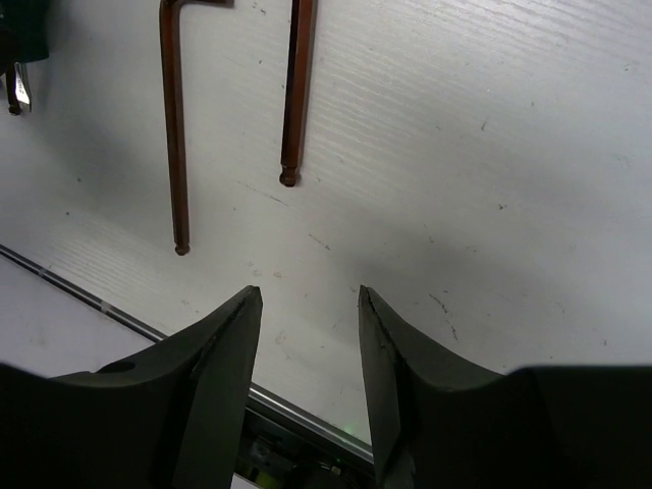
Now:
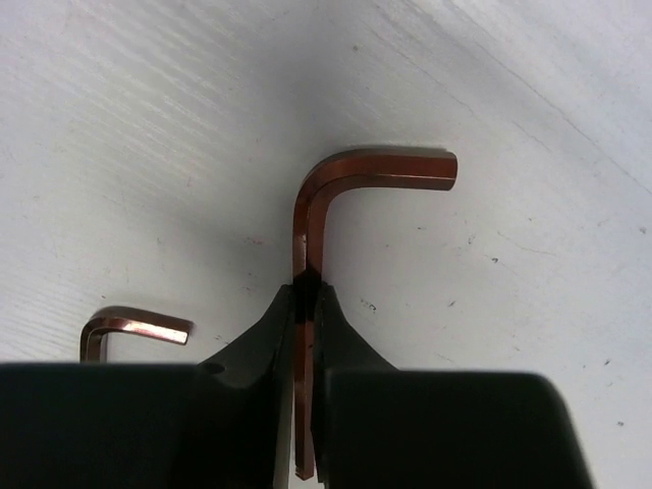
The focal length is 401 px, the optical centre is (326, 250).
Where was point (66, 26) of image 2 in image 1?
out of view
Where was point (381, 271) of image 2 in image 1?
out of view
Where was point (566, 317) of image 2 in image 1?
out of view
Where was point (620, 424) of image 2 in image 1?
out of view
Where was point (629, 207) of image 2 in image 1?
out of view
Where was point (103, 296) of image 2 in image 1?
out of view
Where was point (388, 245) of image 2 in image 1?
out of view
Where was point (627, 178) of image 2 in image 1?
out of view
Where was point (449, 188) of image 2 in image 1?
out of view
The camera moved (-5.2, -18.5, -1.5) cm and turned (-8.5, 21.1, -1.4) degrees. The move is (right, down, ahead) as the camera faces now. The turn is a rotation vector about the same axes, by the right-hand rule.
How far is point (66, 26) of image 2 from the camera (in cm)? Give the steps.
In image 1: out of view, so can't triangulate
Depth ≈ 10.1 cm
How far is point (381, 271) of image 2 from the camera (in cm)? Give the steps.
In image 1: out of view, so can't triangulate
Depth ≈ 14.5 cm
